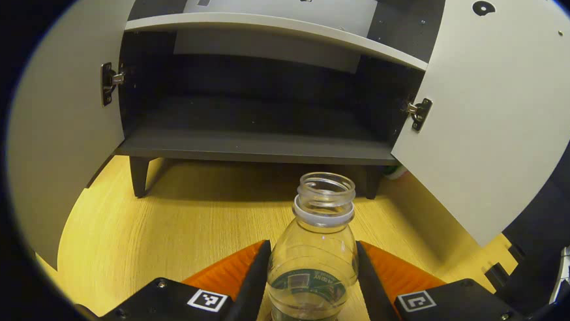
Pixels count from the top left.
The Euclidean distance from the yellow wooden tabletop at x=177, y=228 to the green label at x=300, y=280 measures 24.2 cm.
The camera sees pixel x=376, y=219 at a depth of 34.1 cm.
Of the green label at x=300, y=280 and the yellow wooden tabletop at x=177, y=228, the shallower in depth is the green label.
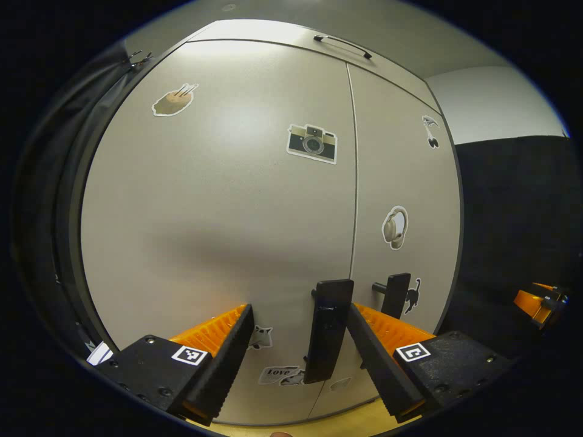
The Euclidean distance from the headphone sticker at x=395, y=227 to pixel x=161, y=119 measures 27.4 cm.
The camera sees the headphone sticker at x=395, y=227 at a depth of 19.0 cm.
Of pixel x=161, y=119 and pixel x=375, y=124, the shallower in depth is pixel x=161, y=119.
